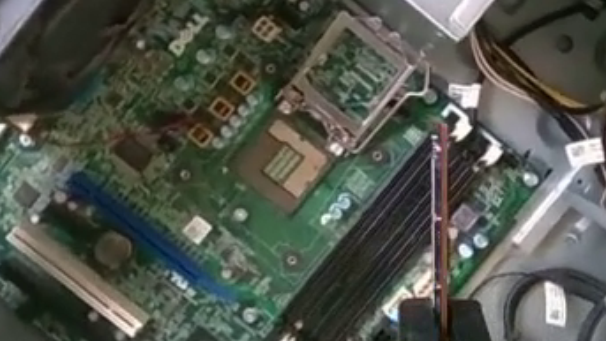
distance camera the square processor socket at x=281, y=163
Measure in centimeters. A rough figure will do. Leave out the unit. -> 38
Tell me if the square processor socket at x=281, y=163 is wider than 2 centimetres. (yes/no) -> Yes.
